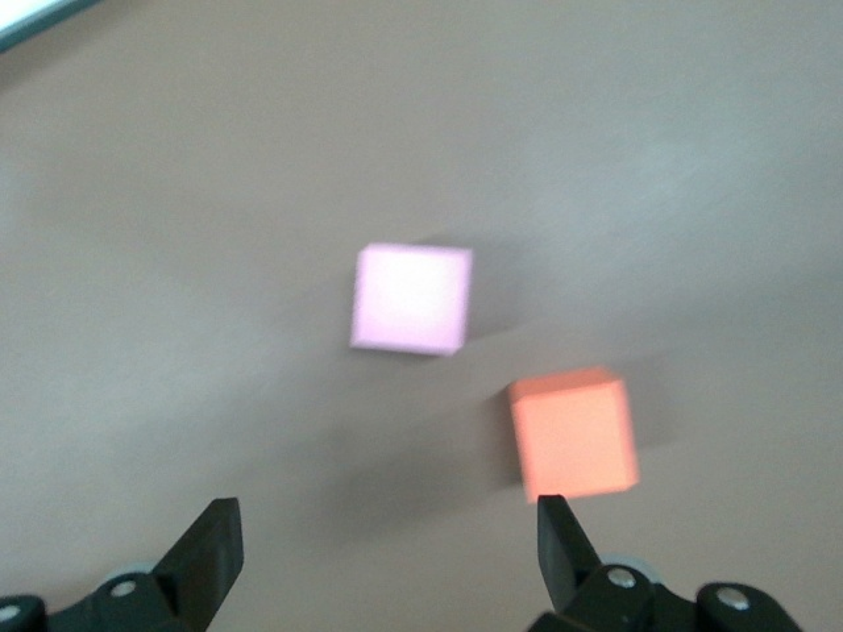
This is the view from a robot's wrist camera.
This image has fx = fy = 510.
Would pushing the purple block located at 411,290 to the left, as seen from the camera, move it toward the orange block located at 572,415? no
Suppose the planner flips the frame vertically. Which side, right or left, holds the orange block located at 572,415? right
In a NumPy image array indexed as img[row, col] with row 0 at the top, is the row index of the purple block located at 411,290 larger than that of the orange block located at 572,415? no
